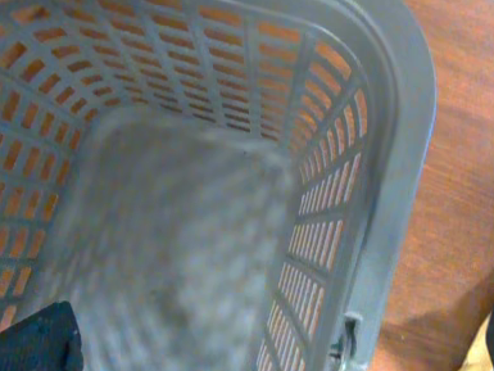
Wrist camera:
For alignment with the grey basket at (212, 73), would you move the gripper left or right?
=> Left.
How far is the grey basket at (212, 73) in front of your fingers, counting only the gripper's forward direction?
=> 24.2 centimetres.
